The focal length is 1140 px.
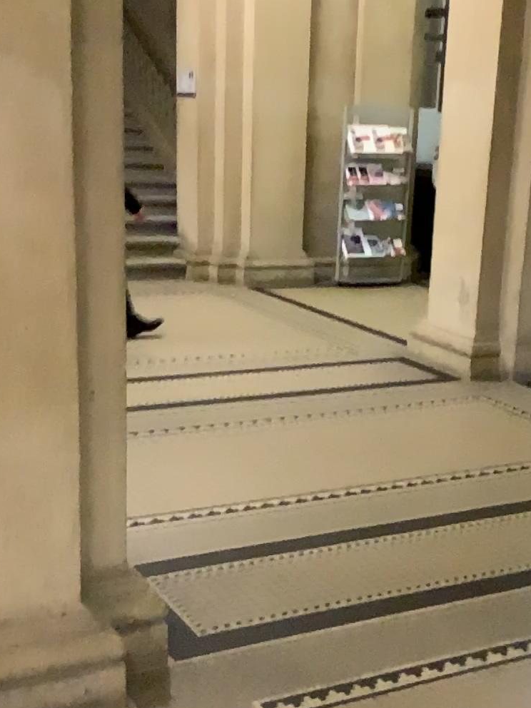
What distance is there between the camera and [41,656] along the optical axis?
2.92 m

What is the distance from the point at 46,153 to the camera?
2737mm

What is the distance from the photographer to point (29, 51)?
268cm

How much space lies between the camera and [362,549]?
417cm

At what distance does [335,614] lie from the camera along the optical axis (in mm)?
3638

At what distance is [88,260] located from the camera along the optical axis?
2.86 meters

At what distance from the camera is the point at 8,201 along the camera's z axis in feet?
8.92

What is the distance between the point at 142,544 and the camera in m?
4.16
